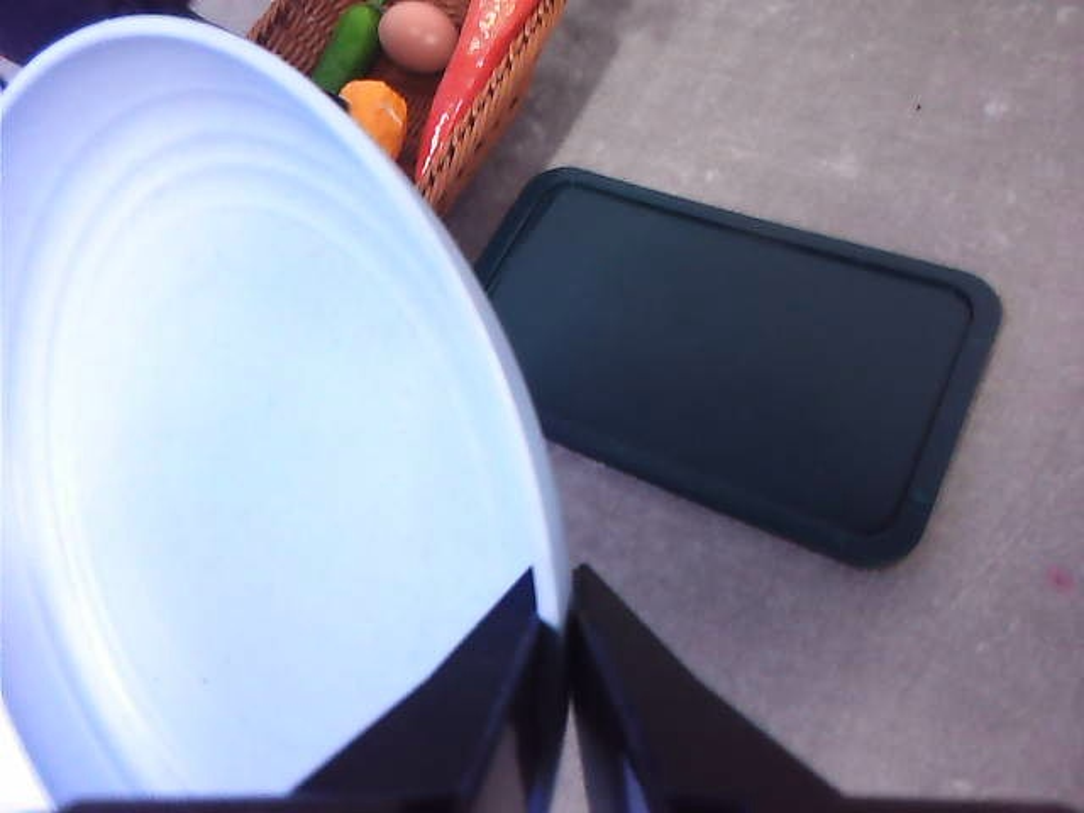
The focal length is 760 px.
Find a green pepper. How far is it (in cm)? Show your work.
Position in the image: (351, 49)
Edges: (332, 34), (374, 55)
Size in the image = sqrt((374 - 332)**2 + (55 - 34)**2) = 47 px
Real size ~ 3.2 cm
Depth = focal length * real size / size in the image = 760 * 3.2 / 47 = 51.7 cm
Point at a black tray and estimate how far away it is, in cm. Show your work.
Position in the image: (781, 373)
Edges: (479, 261), (956, 435)
Size in the image = sqrt((956 - 479)**2 + (435 - 261)**2) = 508 px
Real size ~ 26.8 cm
Depth = focal length * real size / size in the image = 760 * 26.8 / 508 = 40.1 cm
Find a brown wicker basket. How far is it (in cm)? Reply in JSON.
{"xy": [292, 29], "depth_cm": 50.7}
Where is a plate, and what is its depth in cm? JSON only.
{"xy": [276, 475], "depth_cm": 16.8}
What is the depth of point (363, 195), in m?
0.14
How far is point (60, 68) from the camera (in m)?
0.15
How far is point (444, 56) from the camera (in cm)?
49.2
